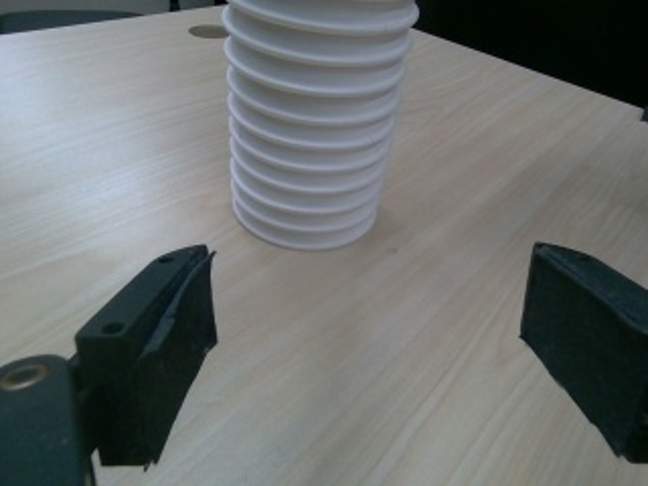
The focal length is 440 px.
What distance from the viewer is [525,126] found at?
1.305ft

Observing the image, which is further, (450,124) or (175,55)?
(175,55)

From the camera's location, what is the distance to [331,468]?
0.525ft

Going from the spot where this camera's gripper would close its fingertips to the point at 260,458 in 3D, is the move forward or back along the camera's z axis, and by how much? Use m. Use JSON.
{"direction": "forward", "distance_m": 0.046}

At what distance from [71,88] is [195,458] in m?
0.329

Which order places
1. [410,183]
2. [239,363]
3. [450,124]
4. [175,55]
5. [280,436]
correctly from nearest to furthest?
1. [280,436]
2. [239,363]
3. [410,183]
4. [450,124]
5. [175,55]

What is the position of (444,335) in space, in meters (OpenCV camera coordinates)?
(0.058, 0.044, 0.211)

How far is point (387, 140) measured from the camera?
22.7 cm

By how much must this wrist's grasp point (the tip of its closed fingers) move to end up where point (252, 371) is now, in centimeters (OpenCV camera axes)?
(-4.1, 4.7, 7.2)

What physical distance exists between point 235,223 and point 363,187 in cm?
7.8

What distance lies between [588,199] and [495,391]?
0.196 meters

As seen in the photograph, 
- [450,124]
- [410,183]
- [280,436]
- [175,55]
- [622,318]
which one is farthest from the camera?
[175,55]

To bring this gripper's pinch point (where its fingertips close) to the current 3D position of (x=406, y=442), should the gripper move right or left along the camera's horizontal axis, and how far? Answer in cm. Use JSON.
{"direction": "right", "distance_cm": 2.2}

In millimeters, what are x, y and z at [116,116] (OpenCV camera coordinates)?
(-157, -96, 332)

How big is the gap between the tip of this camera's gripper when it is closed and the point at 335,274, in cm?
12.1

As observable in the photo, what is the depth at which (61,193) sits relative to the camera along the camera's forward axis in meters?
0.259

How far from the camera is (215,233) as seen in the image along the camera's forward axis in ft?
0.811

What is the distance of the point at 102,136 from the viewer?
309 mm

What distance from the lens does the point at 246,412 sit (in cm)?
17.3

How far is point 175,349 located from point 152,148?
25.8cm

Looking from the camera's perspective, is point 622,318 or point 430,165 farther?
point 430,165

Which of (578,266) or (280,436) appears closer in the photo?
(578,266)

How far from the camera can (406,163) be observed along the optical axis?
0.326 meters

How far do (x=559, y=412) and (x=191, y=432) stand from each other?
0.152 metres

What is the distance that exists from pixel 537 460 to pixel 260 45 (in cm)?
19.8

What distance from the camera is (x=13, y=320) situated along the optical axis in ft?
0.630

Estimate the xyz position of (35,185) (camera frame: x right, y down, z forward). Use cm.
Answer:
(-17.3, -3.5, 26.2)
